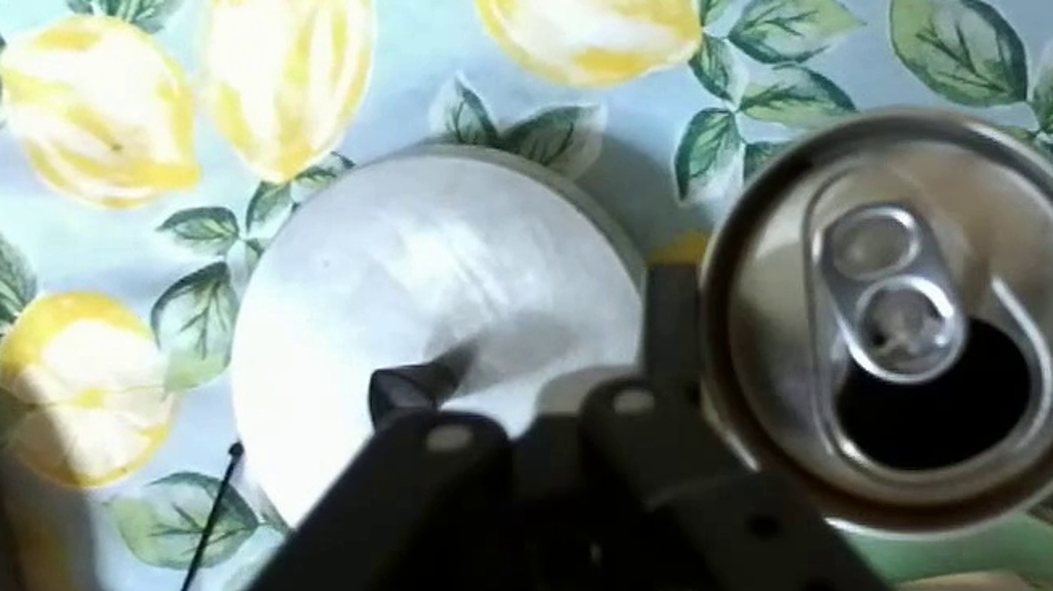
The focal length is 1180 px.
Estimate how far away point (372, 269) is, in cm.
38.8
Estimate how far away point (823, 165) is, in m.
0.15
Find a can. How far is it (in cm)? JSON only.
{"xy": [912, 279], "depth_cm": 14.4}
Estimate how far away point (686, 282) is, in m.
0.15
